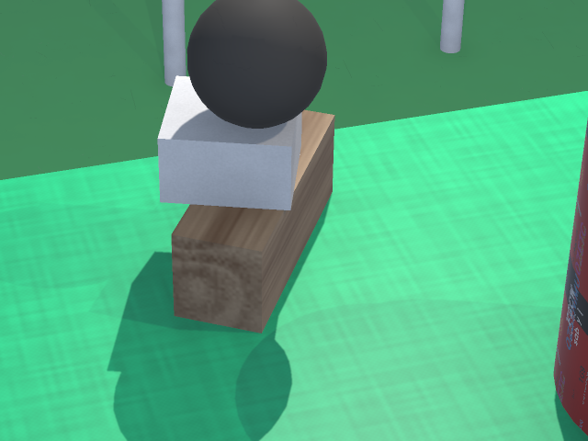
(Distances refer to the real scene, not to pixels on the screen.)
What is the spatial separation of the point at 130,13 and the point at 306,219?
1.81 m

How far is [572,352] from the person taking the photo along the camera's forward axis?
18.51 inches

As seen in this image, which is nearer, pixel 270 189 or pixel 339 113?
pixel 270 189

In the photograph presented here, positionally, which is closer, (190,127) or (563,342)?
(563,342)

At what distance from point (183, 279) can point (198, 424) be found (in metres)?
0.05

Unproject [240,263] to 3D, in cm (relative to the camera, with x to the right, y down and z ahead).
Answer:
(-1.6, 1.3, 50.5)

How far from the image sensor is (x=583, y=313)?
18.06 inches

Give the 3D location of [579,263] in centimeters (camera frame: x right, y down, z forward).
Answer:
(7.9, 1.2, 45.7)

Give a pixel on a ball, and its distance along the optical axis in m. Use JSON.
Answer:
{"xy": [256, 61], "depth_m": 0.484}

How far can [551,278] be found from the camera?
544 mm

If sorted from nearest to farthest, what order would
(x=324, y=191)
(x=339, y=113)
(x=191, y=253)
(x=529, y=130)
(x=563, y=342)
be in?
(x=563, y=342), (x=191, y=253), (x=324, y=191), (x=529, y=130), (x=339, y=113)

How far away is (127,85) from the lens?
7.078 ft

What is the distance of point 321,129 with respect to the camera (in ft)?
1.83

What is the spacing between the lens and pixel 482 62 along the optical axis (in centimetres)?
222.0

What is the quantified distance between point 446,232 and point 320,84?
89 mm

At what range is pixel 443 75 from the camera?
86.22 inches

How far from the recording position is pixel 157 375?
50.2 cm

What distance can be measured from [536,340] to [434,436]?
0.06 m
